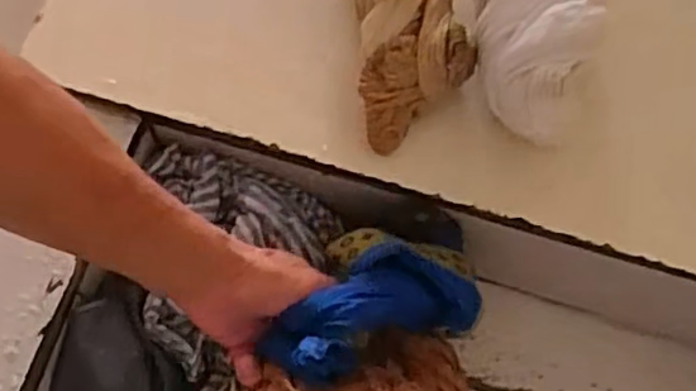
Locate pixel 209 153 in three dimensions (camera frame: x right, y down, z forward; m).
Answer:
(-0.099, -0.030, 0.541)

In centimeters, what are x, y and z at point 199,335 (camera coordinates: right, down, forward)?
(-9.8, 9.2, 50.2)

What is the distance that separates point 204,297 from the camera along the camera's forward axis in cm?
44.5

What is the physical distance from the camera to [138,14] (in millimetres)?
575

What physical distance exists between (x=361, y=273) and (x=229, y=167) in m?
0.13

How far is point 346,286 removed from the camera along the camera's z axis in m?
0.47

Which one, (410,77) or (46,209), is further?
(410,77)

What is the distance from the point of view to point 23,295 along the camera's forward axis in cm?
47.7

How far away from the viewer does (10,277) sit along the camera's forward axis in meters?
0.47

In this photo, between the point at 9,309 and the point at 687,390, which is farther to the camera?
the point at 687,390

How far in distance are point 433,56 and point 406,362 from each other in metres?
0.19

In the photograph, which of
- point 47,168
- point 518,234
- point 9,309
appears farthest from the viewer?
point 518,234

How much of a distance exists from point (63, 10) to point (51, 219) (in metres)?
0.24

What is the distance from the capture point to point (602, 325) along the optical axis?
0.62 meters

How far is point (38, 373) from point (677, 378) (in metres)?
0.46

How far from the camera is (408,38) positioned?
1.586ft

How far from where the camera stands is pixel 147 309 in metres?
0.50

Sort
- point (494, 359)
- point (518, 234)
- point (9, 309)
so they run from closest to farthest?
point (9, 309)
point (518, 234)
point (494, 359)

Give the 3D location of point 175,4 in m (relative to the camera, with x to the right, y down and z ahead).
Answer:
(-0.133, -0.148, 0.580)

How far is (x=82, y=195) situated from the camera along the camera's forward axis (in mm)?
380

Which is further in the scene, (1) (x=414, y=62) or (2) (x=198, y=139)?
(2) (x=198, y=139)

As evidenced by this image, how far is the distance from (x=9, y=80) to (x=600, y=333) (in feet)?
1.55

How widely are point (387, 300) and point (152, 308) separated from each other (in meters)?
0.16
